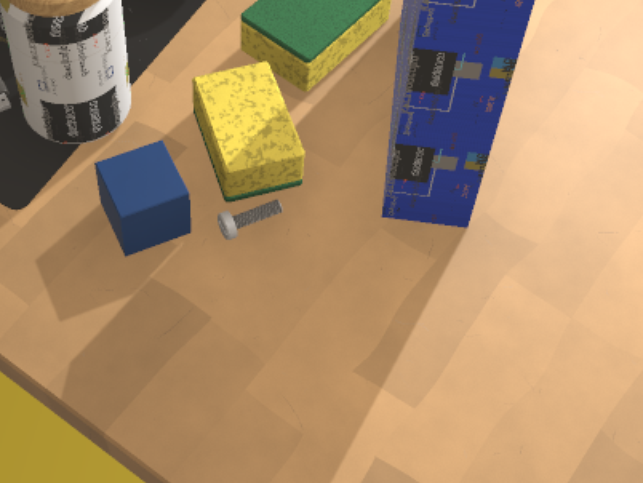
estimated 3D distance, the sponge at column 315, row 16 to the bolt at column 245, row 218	6.7 in
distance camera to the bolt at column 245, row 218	31.4 in
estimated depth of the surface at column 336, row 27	33.8 in
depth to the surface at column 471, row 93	27.7 in
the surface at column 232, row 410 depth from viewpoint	29.0 in
